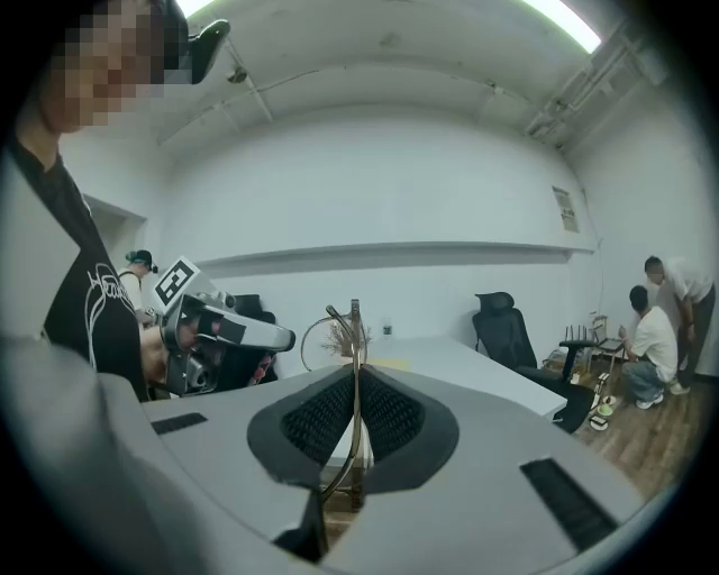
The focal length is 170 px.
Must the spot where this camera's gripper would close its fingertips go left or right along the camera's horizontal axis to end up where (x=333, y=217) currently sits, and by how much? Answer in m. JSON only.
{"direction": "left", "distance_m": 0.191}

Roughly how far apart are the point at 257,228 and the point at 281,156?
726 millimetres

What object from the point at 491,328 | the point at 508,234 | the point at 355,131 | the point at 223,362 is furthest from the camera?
the point at 355,131

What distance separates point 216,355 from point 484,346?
4.077ft

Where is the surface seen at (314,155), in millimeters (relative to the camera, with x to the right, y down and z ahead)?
(-397, -1126, 1245)

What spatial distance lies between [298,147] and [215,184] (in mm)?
960

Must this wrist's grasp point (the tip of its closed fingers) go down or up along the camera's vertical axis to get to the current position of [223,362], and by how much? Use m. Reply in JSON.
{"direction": "down", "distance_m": 0.030}

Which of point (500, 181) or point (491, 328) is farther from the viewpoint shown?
point (500, 181)

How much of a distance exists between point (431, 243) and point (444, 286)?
1.208ft

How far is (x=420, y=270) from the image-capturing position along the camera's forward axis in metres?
1.29

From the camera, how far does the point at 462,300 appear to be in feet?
4.16

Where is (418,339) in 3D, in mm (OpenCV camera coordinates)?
(446, 419, 1216)

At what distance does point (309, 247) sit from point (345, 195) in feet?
1.59

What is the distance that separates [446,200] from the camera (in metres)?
1.17

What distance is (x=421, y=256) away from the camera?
4.254 ft

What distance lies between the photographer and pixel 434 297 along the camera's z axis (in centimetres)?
128.0

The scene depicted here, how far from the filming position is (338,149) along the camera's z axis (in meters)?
1.24

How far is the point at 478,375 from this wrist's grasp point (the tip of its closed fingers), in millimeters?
759

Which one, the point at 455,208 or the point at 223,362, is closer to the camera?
the point at 223,362

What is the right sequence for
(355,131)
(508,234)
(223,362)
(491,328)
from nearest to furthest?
(223,362) < (491,328) < (508,234) < (355,131)

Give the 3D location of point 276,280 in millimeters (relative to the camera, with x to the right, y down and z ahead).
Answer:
(-693, -37, 1341)

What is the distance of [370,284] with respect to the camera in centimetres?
130.6

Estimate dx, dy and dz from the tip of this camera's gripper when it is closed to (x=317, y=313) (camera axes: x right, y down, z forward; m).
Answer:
(-0.329, 0.180, 1.209)

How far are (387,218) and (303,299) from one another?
2.941 feet

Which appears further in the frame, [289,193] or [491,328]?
[289,193]

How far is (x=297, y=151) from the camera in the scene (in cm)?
125.6

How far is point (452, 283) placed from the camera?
50.30 inches
